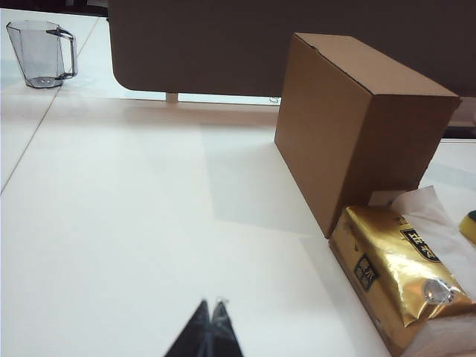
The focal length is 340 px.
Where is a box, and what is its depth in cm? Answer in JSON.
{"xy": [362, 120], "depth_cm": 30.6}
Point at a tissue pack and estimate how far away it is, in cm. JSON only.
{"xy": [420, 310], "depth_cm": 25.5}
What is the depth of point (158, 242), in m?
0.35
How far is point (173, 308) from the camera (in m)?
0.29
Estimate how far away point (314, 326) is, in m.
0.29
